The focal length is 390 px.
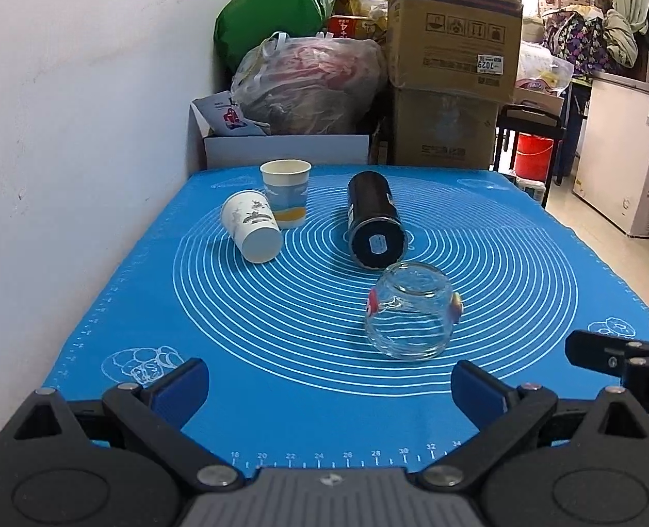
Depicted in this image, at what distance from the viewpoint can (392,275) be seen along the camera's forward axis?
323mm

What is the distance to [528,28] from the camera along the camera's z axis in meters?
2.074

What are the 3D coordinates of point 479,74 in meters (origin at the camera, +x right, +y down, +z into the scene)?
(0.309, -0.383, 0.663)

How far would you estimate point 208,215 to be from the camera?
57.2 cm

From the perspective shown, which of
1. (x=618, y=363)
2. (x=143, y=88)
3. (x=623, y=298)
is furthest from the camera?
(x=143, y=88)

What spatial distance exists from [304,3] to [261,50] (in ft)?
0.509

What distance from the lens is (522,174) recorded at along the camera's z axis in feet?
7.383

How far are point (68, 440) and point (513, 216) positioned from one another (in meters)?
0.647

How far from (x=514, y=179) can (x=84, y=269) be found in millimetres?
969

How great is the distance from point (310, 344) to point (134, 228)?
0.347 m

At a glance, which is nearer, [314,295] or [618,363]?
[618,363]

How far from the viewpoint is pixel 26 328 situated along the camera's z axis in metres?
0.276

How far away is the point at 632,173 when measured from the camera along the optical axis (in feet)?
4.920

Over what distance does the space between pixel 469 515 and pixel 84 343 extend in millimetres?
376

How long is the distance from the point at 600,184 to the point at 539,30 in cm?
119.3

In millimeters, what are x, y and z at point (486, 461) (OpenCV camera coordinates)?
(30, 37, 61)

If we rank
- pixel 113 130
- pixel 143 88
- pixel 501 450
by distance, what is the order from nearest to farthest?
pixel 501 450 → pixel 113 130 → pixel 143 88

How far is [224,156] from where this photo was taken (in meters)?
0.789

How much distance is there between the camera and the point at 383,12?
40.06 inches

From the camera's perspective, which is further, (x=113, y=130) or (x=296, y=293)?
(x=113, y=130)

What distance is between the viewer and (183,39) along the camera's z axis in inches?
25.16

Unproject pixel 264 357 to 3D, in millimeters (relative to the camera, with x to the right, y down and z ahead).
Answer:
(-51, 79, 316)

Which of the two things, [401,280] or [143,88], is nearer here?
[401,280]
